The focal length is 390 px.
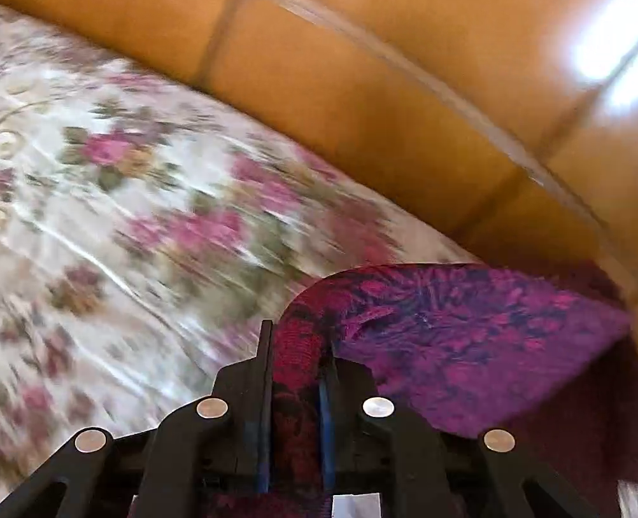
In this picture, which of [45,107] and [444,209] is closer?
[45,107]

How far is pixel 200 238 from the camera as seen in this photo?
0.301 meters

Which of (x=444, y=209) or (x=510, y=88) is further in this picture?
(x=444, y=209)

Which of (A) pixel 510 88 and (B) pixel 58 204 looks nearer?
(B) pixel 58 204

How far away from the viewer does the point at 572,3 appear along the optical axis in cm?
32.7

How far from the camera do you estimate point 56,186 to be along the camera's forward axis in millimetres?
250

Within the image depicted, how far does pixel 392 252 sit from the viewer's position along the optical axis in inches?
16.14

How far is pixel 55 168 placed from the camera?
10.11 inches

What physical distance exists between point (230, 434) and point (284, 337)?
4.1 centimetres

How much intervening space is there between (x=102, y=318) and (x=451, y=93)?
461 mm

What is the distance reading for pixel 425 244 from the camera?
0.452 metres

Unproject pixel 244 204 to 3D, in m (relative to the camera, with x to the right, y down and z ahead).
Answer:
(-0.066, -0.048, 0.344)

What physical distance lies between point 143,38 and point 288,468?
56.3 cm

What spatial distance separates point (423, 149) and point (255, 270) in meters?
0.325

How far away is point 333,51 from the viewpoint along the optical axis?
17.95 inches

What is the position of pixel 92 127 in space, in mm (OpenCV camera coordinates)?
(-204, -117, 298)

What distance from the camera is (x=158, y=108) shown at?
14.01 inches

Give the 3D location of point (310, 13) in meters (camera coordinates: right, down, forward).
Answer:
(-0.007, -0.310, 0.429)

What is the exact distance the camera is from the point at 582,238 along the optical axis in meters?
0.528

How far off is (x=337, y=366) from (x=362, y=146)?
0.475 m

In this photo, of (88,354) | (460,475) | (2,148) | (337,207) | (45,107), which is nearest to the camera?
(460,475)

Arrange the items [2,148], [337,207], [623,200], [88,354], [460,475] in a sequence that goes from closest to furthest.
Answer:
[460,475], [88,354], [2,148], [337,207], [623,200]

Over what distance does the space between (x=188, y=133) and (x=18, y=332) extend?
0.250 meters
